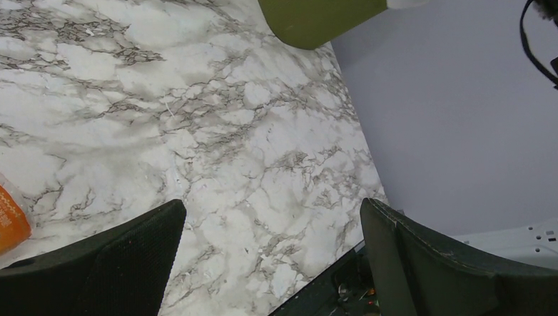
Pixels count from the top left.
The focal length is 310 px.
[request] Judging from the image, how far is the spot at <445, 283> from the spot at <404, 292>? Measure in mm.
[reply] Around 27 mm
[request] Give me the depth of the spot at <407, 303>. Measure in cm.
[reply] Around 9 cm
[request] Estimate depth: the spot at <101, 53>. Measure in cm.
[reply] Around 36 cm
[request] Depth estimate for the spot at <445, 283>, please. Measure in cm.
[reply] Around 7 cm
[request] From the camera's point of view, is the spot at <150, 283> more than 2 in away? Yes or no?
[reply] Yes
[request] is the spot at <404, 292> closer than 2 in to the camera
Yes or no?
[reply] No
